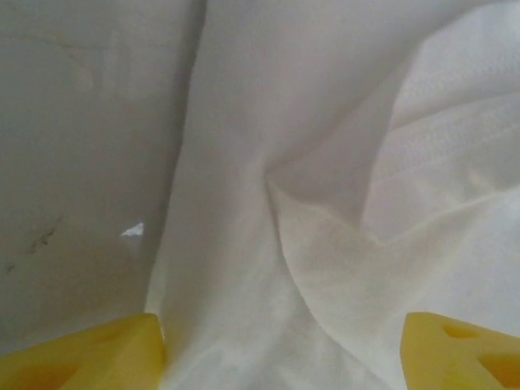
The Euclidean distance from the gripper fingertips to the white cloth near (397,137) is 2.4 inches.
